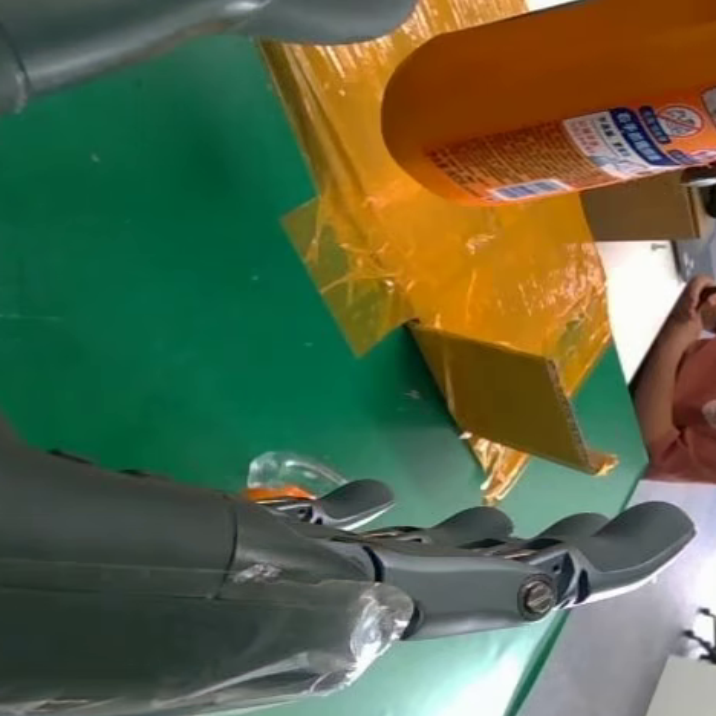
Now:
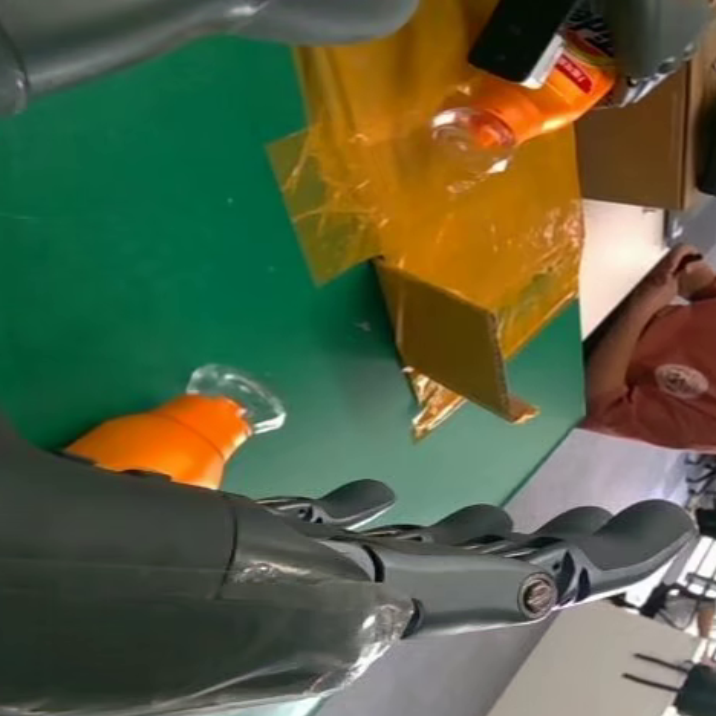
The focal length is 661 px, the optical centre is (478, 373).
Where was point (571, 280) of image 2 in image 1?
[603, 325]
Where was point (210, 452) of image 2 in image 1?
hidden
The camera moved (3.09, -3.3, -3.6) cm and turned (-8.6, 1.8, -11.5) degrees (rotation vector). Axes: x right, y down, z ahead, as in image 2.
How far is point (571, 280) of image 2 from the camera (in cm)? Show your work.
Same point in image 1: (603, 325)
Lens distortion: small
Corrected for the turn = (603, 325) rotated by (8.6, -1.8, 11.5) degrees = (601, 249)
Parallax in y = 249 − 280 = -31 px
Pixels from centre = 249 − 373 = -124 px
Depth = (focal length × move down − pixels from centre × move ahead) / parallax = (661 × (-3.3) − (-124) × (-3.6)) / (-31) = (-2181.3 − 446.4) / (-31) = -2627.7 / (-31) = 84.8 cm
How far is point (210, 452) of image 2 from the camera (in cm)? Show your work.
Same point in image 1: hidden, so can't triangulate
Depth ≈ 38.9 cm
